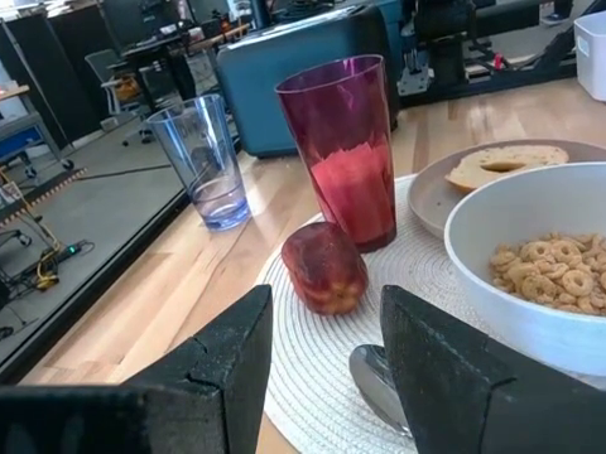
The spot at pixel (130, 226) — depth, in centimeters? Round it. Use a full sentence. In this image, the depth of the spot at pixel (130, 226) is roughly 280 centimeters.
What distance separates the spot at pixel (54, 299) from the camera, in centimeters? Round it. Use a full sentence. The distance from the camera to the spot at pixel (54, 299) is 220 centimeters.
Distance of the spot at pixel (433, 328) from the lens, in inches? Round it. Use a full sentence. The depth of the spot at pixel (433, 328) is 3 inches.
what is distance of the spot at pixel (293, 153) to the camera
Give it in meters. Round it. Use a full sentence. The spot at pixel (293, 153) lies at roughly 0.64 meters from the camera.
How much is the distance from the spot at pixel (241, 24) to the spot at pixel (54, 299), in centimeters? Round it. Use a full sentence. The spot at pixel (241, 24) and the spot at pixel (54, 299) are 362 centimeters apart.
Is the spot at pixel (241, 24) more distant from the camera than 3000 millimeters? Yes.
